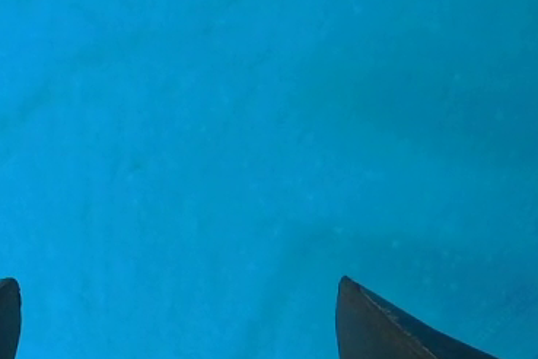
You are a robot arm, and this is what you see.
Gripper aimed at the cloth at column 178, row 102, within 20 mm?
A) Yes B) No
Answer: B)
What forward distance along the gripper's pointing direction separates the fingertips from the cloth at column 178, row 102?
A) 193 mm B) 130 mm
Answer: B)
